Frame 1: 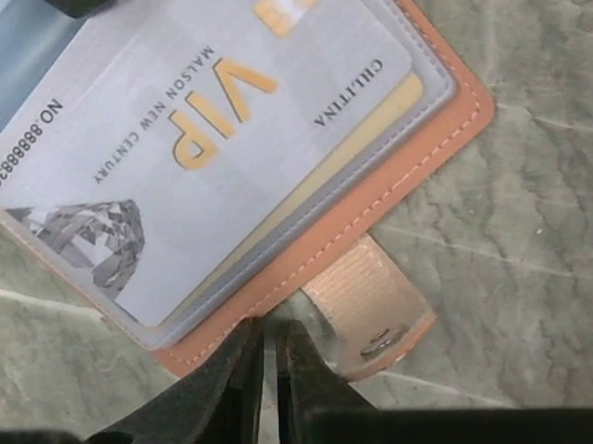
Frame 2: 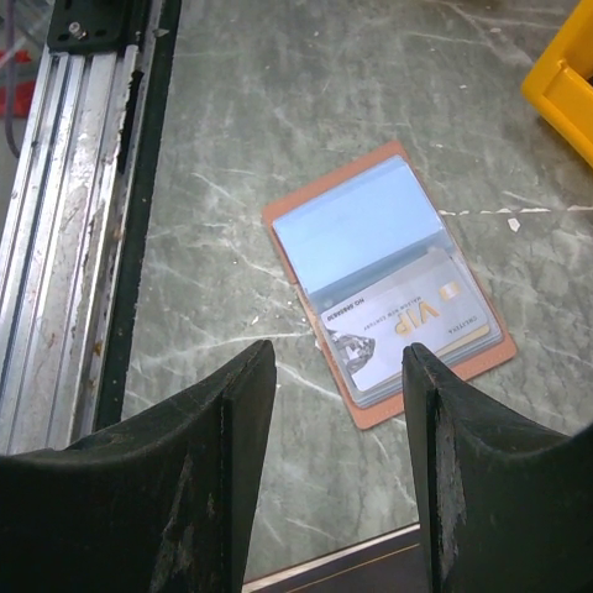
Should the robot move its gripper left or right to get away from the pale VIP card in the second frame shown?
Left

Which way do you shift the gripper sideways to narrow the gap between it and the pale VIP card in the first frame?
Left

